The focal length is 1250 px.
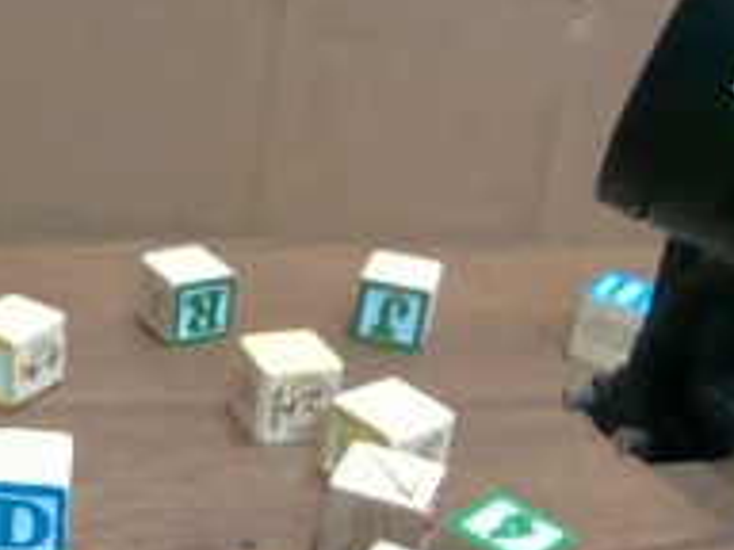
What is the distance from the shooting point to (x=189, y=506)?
416 millimetres

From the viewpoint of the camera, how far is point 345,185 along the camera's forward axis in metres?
0.65

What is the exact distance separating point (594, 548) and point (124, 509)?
0.16 meters

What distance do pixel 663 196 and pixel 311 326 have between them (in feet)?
1.33

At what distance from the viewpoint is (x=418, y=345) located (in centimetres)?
54.9

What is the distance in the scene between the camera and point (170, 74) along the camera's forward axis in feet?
1.97

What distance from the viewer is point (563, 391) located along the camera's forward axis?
53.8cm

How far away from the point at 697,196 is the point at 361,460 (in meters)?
0.26

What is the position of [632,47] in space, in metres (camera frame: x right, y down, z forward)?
(0.121, -0.107, 0.661)

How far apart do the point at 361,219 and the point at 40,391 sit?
24.3cm

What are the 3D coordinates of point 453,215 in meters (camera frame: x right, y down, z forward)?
(0.040, -0.029, 0.675)

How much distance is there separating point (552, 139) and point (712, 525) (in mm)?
261

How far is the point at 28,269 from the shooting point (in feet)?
1.86

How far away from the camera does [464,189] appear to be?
67.0 cm

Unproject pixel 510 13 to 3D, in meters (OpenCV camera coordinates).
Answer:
(0.062, -0.122, 0.636)

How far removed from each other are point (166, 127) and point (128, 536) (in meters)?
0.27

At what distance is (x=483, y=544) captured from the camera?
1.230 feet

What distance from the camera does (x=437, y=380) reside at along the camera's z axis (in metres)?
0.53
